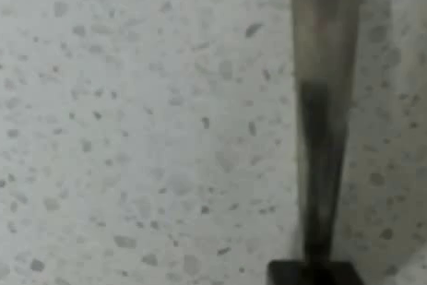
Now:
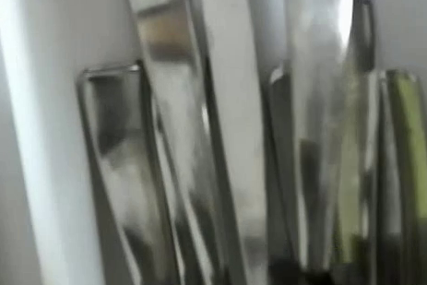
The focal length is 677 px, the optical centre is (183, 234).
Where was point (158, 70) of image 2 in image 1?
out of view
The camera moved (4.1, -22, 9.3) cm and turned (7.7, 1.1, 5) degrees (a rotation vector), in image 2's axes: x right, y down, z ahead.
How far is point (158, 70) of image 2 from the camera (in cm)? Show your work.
Match in image 1: out of view, so can't triangulate
Estimated depth ≈ 17.7 cm
